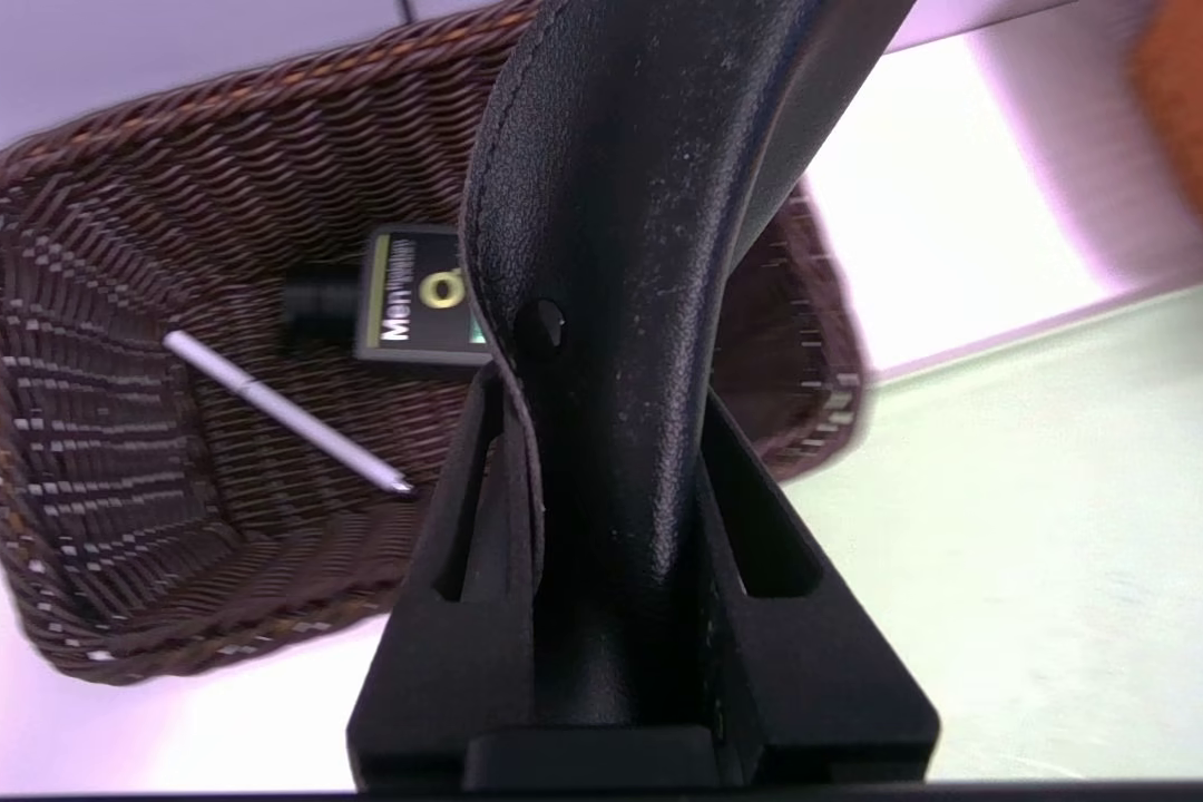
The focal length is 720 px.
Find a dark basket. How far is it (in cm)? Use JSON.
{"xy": [202, 544], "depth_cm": 30.6}
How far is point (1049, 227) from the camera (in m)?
0.36
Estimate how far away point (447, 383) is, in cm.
33.7
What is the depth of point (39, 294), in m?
0.27
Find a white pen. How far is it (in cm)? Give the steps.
Location: (182, 343)
Edges: (166, 334), (411, 494)
Apparent size = sqrt((411 - 166)^2 + (494 - 334)^2) = 293 px
True size: about 13.9 cm
Distance = focal length * true size / apparent size = 720 * 13.9 / 293 = 34.2 cm
